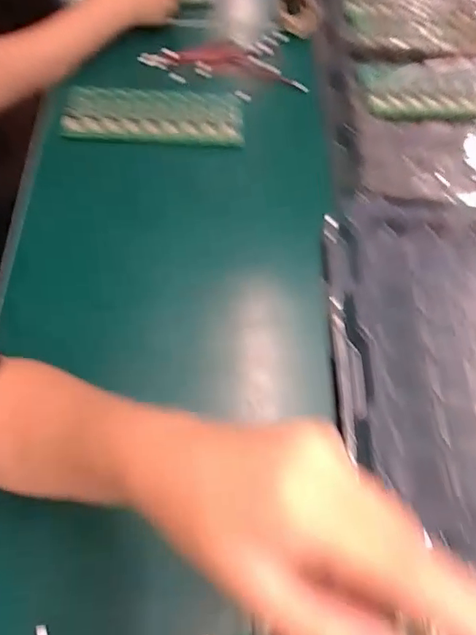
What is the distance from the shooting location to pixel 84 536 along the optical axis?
35.4 cm

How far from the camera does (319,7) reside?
64.2 cm

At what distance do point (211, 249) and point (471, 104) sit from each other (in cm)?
35.9

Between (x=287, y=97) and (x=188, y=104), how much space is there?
121 millimetres

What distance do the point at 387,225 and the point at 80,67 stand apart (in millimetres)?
421

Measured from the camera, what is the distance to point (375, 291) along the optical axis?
40.8cm

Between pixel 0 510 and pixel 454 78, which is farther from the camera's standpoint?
pixel 454 78

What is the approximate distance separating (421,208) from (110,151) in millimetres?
333

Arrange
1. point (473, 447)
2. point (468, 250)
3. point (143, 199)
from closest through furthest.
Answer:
point (473, 447), point (468, 250), point (143, 199)

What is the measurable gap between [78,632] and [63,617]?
14mm

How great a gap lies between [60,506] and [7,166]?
0.536 metres

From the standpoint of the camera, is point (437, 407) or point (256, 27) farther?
point (256, 27)

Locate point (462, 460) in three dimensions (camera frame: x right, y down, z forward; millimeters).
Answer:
(169, 107, 363)

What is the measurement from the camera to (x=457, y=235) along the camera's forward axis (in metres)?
0.460

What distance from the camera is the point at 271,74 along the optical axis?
1.984ft

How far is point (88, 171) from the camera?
53.0 centimetres

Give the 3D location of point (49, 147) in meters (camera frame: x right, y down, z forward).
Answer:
(-0.200, -0.181, 0.515)

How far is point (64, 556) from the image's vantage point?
34.8cm

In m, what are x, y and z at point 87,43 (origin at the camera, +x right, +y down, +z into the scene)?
(-0.183, -0.331, 0.586)

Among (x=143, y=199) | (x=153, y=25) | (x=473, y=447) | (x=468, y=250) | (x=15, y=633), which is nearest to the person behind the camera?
(x=15, y=633)

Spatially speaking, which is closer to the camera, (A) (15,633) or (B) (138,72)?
(A) (15,633)

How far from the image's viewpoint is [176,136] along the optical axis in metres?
0.542

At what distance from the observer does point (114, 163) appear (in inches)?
21.03
